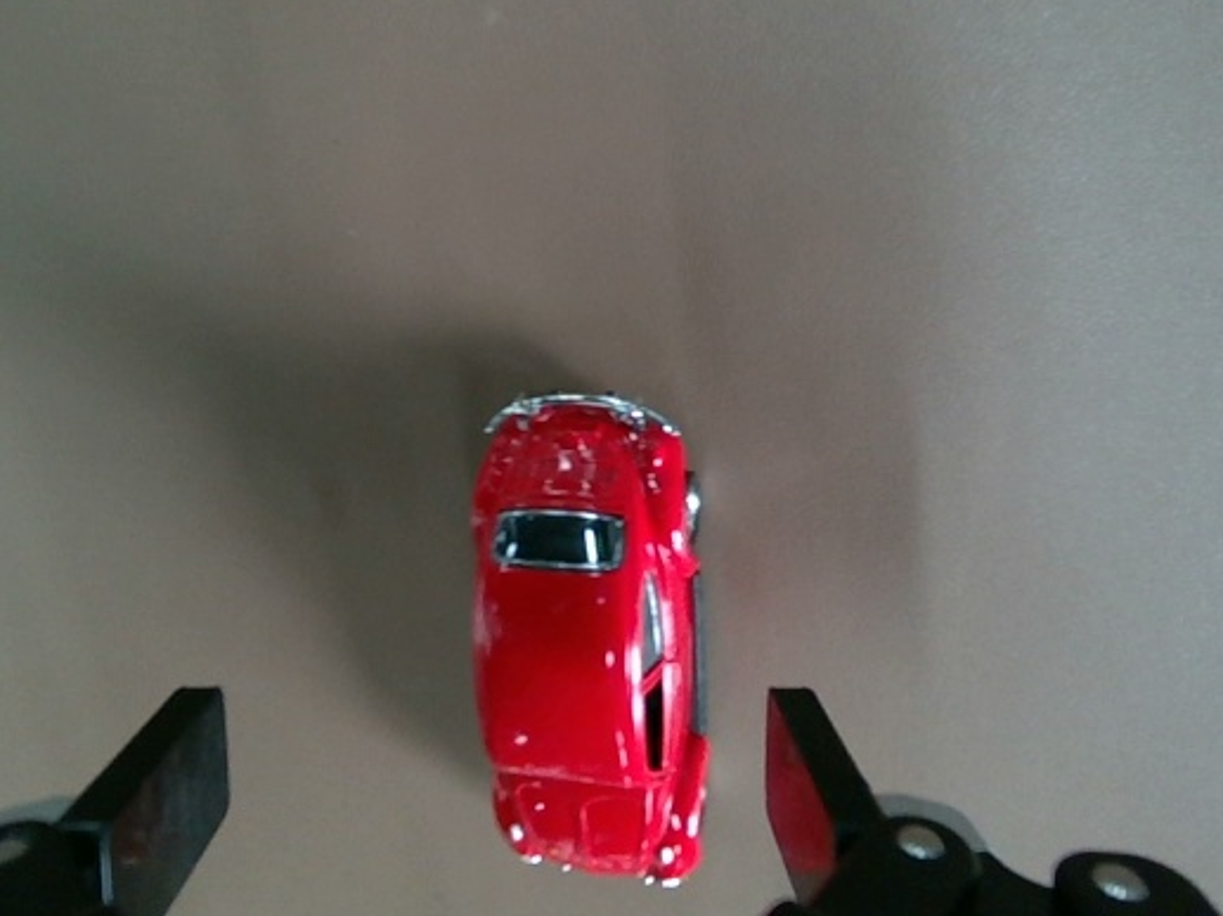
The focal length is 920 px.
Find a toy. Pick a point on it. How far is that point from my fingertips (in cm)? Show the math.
Where the fingertips would meet: at (498, 705), depth ≈ 16.4 cm
Toy: at (587, 500), depth ≈ 15.5 cm
Ahead = object depth - fingertip depth = 15.5 - 16.4 = -0.9 cm
Right of the fingertips ≈ 1.6 cm
Down from the fingertips ≈ -3.8 cm
Straight-line distance = sqrt(ahead^2 + right^2 + down^2) = sqrt((-0.9)^2 + 1.6^2 + (-3.8)^2) = 4.2 cm
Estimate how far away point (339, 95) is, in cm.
19.0
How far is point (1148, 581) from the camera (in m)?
0.164
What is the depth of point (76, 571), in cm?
24.2
